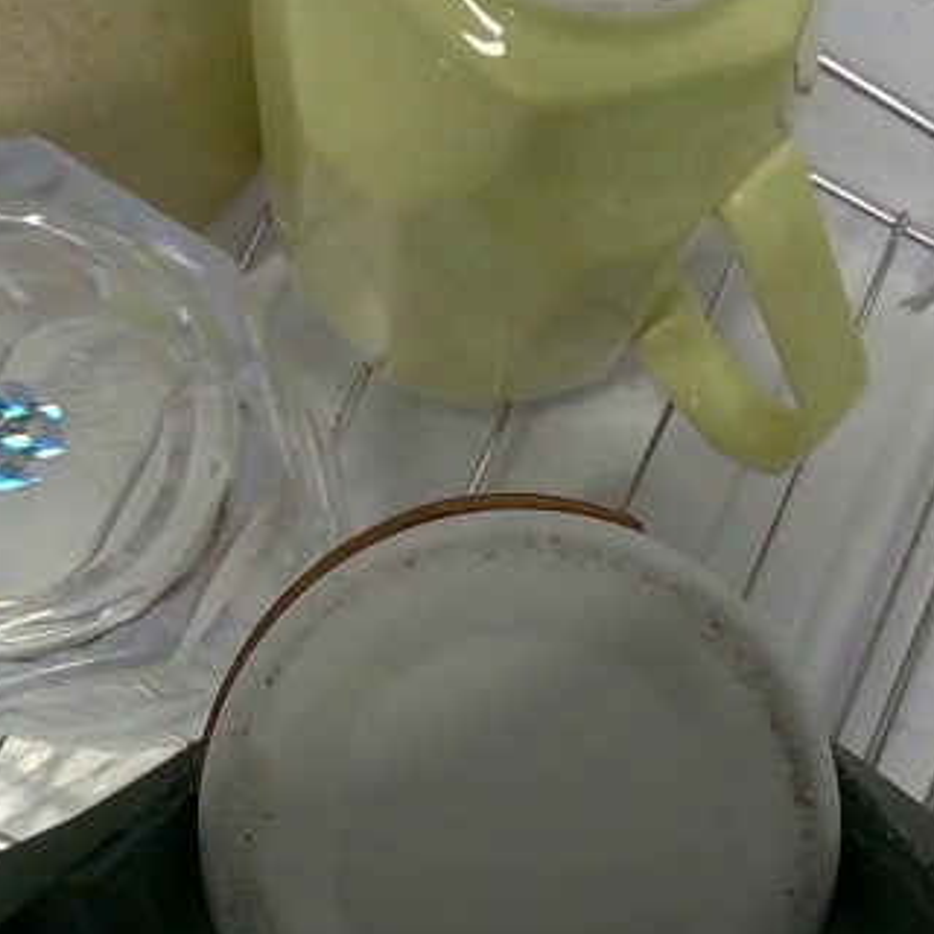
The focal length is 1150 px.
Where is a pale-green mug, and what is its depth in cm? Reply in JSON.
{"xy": [515, 106], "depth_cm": 12.3}
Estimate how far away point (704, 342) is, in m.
0.209
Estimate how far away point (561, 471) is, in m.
0.254
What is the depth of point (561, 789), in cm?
11.1
